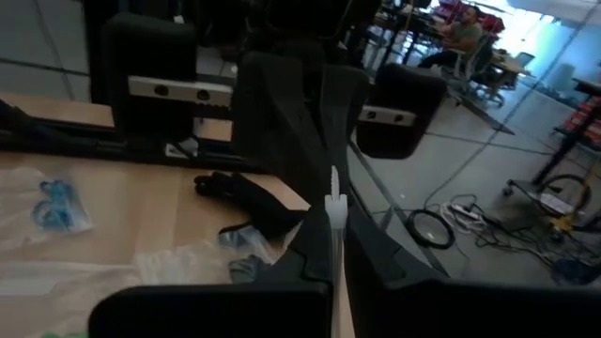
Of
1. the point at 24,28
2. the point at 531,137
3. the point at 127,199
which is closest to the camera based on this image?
the point at 127,199

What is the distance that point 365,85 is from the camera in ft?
0.549

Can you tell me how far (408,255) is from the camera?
0.070 m

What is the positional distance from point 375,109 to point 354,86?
33mm

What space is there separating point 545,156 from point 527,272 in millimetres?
2574

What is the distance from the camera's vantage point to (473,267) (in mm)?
1650

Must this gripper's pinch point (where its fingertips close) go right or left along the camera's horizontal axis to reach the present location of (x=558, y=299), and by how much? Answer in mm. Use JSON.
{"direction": "right", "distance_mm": 19}

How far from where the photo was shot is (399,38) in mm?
3769

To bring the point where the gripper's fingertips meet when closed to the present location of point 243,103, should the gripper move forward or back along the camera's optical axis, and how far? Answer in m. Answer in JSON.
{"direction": "forward", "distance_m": 0.045}

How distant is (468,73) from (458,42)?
1.949 feet

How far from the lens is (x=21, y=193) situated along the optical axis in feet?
1.259

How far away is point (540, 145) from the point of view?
379.8 cm

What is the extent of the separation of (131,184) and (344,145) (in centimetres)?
41.9

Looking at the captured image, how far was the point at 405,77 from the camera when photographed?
18.1 cm

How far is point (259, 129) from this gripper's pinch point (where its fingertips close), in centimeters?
7.3

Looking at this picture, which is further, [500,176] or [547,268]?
[500,176]

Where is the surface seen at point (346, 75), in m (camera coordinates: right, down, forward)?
(0.023, -0.050, 0.162)

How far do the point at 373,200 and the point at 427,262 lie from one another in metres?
0.499

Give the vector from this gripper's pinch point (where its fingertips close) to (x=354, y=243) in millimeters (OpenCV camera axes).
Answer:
(3, 0, -31)

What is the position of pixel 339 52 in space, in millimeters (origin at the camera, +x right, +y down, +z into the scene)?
(22, -72, 186)

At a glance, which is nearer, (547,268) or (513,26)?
(547,268)

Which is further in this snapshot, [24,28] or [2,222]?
[24,28]

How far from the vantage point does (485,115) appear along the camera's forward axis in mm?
4264

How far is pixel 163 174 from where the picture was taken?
0.495m

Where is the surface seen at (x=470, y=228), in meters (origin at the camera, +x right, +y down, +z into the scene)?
(1.053, 0.370, 1.923)

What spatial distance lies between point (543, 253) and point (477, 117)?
2.761m

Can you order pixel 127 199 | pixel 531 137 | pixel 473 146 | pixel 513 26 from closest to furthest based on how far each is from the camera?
pixel 127 199
pixel 473 146
pixel 531 137
pixel 513 26
